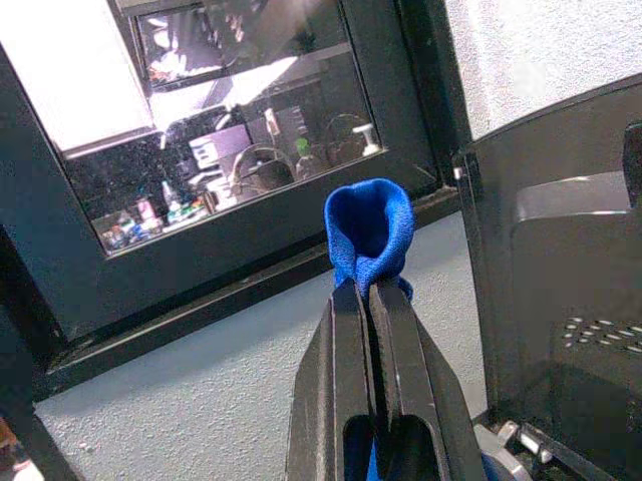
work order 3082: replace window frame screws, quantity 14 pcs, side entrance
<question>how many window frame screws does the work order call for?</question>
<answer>the work order calls for 14 pcs of window frame screws.</answer>
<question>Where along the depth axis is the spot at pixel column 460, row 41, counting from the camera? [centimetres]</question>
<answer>50.2 centimeters.</answer>
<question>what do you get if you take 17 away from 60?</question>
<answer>taking 17 away from 60 leaves 43.</answer>
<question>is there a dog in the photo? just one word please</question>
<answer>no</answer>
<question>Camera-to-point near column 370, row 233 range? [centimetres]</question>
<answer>11.9 centimeters.</answer>
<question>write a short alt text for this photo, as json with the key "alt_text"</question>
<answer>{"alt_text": "a dark gripper holding a piece of blue fabric in front of a dark-framed window and a pale textured wall"}</answer>
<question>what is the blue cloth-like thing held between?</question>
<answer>it's held between the tips of the dark gripper jaws.</answer>
